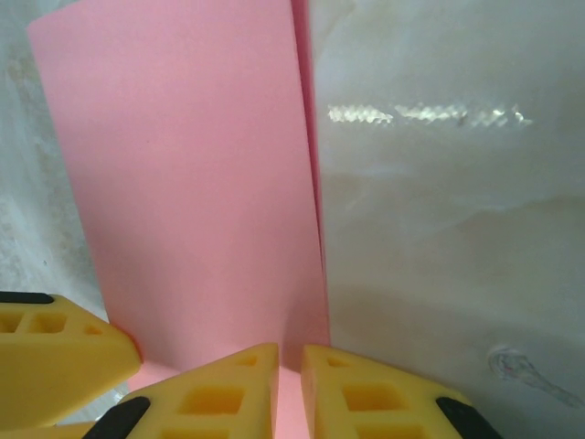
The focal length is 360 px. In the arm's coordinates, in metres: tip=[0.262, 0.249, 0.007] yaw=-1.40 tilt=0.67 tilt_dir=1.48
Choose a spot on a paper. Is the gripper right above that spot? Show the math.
Paper: pixel (175, 96)
Where the gripper would land: (295, 359)
Offset right in the image ≈ -0.031 m
Offset up in the image ≈ 0.065 m
Image right, in the arm's axes = (cos(yaw), sin(yaw)) = (cos(-1.40), sin(-1.40)) = (0.170, -0.985)
Image up, in the arm's axes = (-sin(yaw), cos(yaw)) = (0.985, 0.170)
Move = offset right · image right + offset up · image up = -0.031 · (0.170, -0.985) + 0.065 · (0.985, 0.170) = (0.059, 0.042) m
New position = tip + move = (0.262, 0.249) + (0.059, 0.042) = (0.321, 0.291) m
Length of the move = √(0.059² + 0.042²) = 0.072 m
Lined up (within 0.02 m)? 0.072 ≥ 0.02, so no
